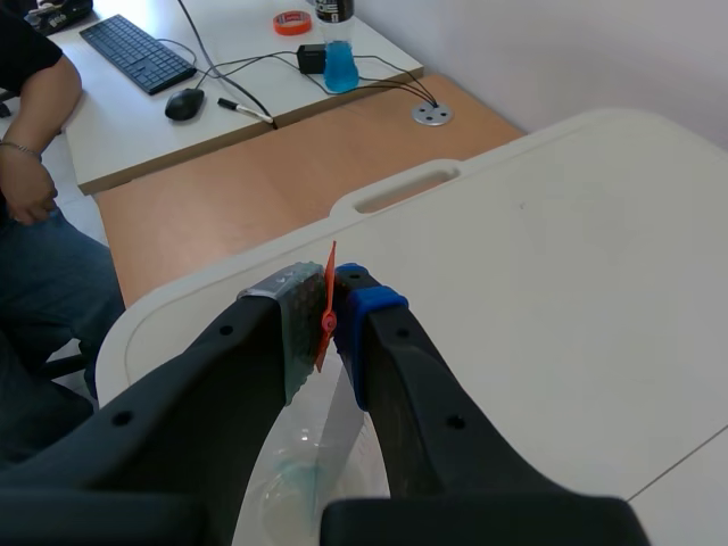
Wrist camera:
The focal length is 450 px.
Query: As seen in the photo, which lies farther from the camera: the handle at pixel (382,193) or the keyboard?
Result: The keyboard
Query: Tell me if the blue solution would slide into a 1 inch opening without touching the sides. (yes/no)
Result: No
Query: How much distance separates the camera from the blue solution?
Result: 33.2 inches
